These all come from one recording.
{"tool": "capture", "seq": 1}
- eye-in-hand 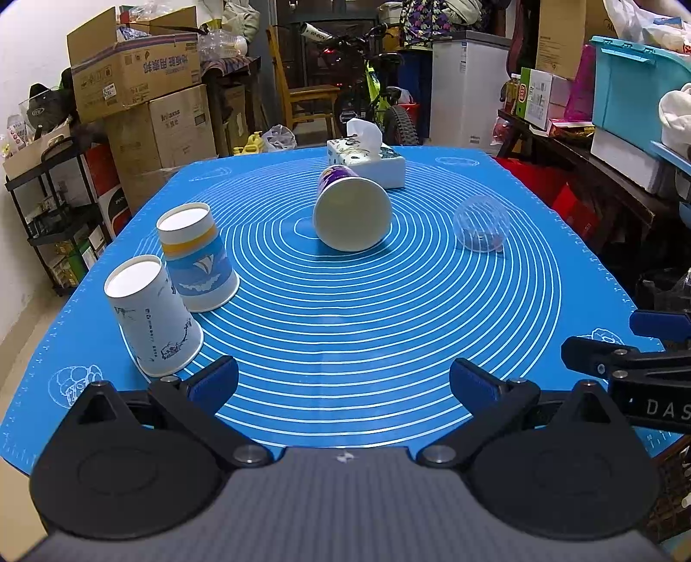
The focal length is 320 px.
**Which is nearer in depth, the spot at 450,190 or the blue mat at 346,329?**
The blue mat at 346,329.

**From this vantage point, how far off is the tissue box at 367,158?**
43.1cm.

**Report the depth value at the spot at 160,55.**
74.6cm.

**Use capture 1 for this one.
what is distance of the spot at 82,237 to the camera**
85.7cm.

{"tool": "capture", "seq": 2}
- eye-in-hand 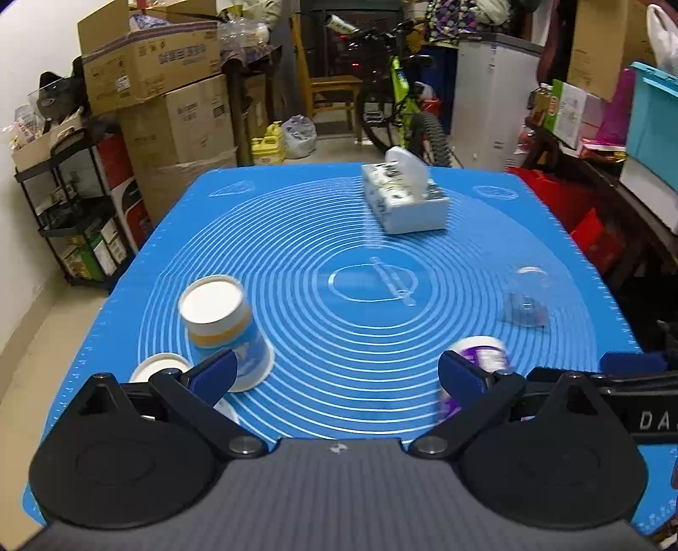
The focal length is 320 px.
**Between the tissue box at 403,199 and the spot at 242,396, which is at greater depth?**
The tissue box at 403,199.

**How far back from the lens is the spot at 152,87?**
67.8cm.

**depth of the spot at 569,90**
71.2cm.

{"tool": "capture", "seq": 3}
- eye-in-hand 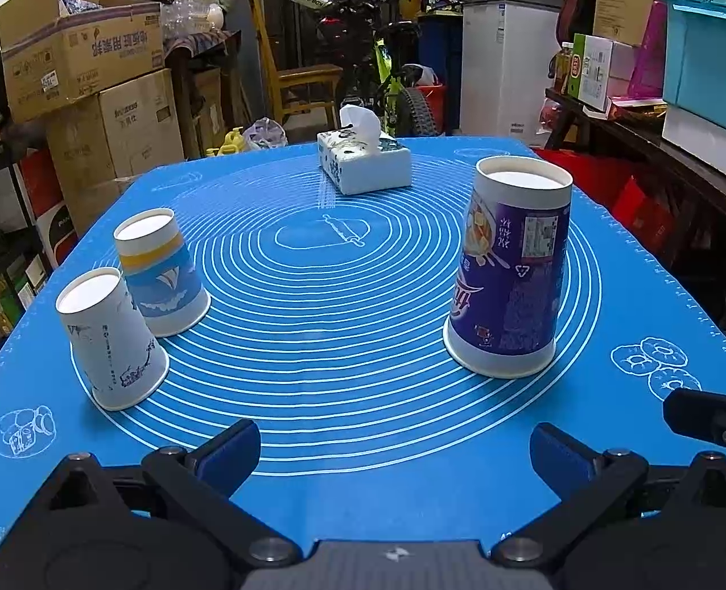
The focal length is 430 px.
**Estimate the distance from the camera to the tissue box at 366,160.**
47.9cm.

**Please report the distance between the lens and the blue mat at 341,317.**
31.7cm.

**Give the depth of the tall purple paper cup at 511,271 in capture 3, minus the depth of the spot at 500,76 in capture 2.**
-85.6cm.

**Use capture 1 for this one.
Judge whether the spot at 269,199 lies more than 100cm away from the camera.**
No.

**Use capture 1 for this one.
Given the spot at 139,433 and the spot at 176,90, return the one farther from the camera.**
The spot at 176,90.

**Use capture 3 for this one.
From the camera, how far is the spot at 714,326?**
27.5cm.

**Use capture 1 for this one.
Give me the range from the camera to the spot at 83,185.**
83.0cm.

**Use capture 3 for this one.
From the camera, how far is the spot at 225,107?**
178.6cm.

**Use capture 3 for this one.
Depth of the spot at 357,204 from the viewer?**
48.0cm.

